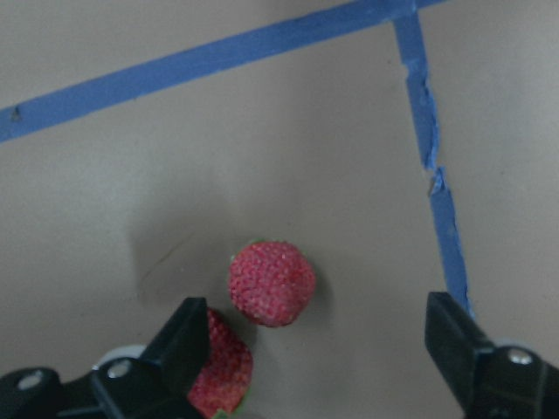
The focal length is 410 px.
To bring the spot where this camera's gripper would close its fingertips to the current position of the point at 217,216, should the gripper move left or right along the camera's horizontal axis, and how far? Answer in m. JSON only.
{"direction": "left", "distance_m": 0.037}

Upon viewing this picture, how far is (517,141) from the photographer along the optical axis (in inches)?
6.51

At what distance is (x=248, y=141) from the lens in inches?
5.81

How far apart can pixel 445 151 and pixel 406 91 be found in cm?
2.9

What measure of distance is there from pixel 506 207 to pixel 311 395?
11.6 centimetres

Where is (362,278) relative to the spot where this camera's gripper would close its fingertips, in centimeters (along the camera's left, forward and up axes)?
(-2.0, 0.9, 1.0)

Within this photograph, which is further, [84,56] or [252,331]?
[252,331]

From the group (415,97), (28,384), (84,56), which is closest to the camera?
(28,384)

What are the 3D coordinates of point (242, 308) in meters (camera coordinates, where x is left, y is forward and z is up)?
(0.015, 0.139, -0.034)

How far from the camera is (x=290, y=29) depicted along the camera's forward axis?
14.1 centimetres

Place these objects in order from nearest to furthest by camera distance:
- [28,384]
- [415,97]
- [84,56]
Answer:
[28,384]
[84,56]
[415,97]

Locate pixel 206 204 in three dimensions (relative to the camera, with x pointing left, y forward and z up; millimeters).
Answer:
(29, 151, 1)

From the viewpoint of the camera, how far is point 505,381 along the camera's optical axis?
92 mm

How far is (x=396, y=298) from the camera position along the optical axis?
0.172 metres

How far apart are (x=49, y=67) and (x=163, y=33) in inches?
1.52

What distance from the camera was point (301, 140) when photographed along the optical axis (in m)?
0.150

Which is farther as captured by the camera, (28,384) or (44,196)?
(44,196)

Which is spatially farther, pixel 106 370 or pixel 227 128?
pixel 227 128

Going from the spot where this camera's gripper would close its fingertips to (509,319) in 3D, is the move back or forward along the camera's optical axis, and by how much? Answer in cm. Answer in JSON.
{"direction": "forward", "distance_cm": 2.6}

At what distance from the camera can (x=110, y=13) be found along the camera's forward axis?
131mm

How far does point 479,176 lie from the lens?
166mm

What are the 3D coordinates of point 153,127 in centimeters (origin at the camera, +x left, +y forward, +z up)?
(4.6, 14.1, 2.8)

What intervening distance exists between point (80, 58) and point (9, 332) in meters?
0.103

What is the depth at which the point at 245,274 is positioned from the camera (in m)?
0.138

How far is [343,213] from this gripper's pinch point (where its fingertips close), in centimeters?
3.8

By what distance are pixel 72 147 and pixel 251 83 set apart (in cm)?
6.5

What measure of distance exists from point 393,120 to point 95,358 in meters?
0.146
